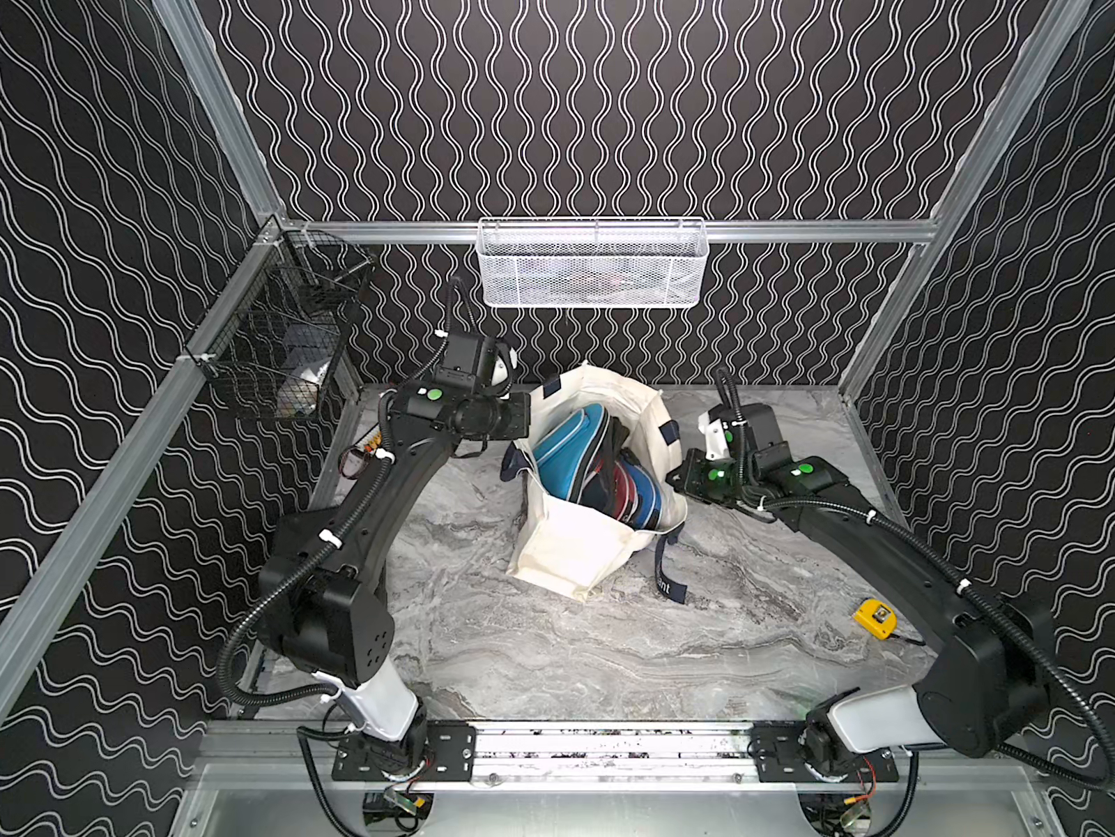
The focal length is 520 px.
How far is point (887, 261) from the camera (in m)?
1.015
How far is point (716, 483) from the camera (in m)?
0.708
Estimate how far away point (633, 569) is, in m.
0.944
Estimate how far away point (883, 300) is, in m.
1.081
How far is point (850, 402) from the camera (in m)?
1.273
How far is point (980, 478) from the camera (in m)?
0.852
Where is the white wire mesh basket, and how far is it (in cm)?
(593, 261), 129.6 cm
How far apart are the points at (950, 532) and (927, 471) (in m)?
0.118
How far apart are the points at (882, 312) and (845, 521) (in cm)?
76.0
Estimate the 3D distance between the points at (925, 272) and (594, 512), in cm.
81.6
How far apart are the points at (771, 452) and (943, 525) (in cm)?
54.6
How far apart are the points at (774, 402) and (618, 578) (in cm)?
57.8
